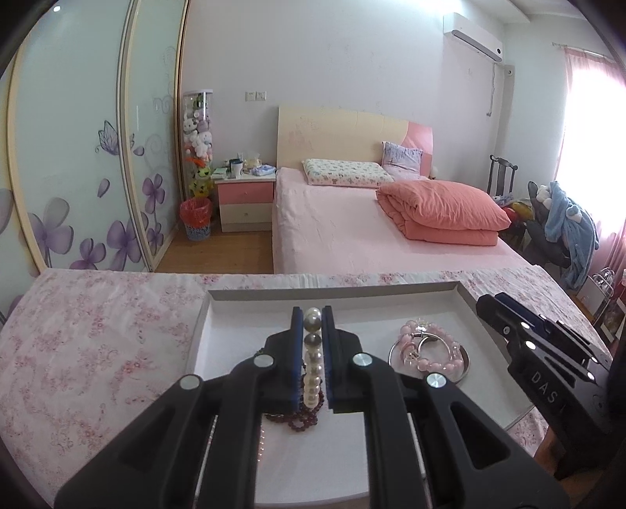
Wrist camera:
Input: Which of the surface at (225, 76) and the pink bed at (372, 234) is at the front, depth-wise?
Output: pink bed at (372, 234)
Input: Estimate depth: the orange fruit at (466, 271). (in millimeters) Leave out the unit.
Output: not in this picture
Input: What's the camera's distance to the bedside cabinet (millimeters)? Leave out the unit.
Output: 1739
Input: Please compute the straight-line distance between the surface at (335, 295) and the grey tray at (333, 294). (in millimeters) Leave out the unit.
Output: 4
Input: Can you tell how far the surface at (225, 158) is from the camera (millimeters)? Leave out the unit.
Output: 1873
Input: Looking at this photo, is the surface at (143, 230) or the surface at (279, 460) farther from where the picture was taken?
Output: surface at (143, 230)
